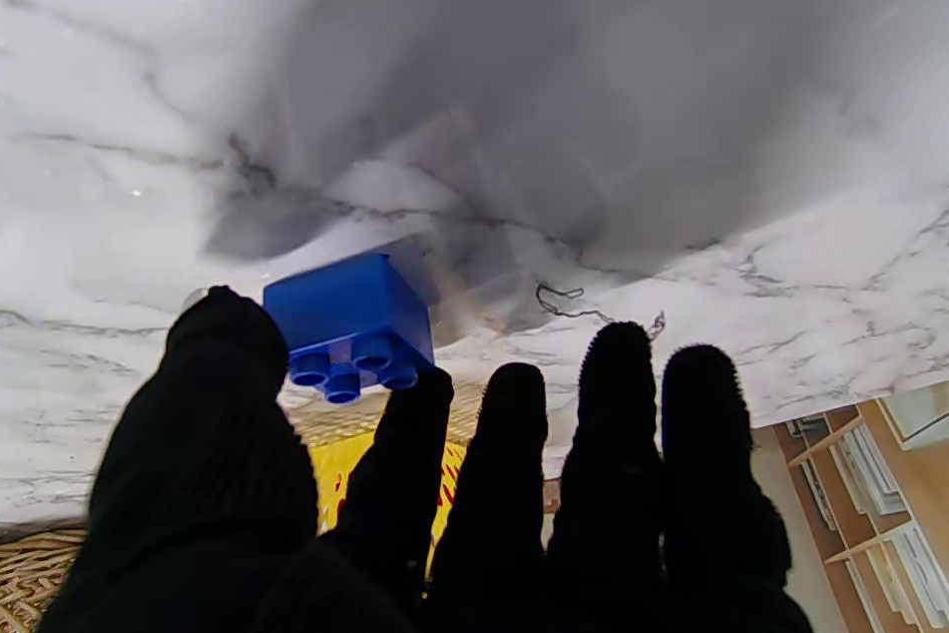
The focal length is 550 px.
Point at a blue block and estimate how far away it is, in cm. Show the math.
Position in the image: (348, 320)
Endpoints: (331, 263), (371, 386)
Span in pixels = √((371 − 331)² + (386 − 263)²) = 129 px
Real span ≈ 3.1 cm
Distance from the camera = focal length × real span / span in pixels = 550 × 3.1 / 129 = 13.2 cm
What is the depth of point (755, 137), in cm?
11.2
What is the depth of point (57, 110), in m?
0.082
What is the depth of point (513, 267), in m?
0.143
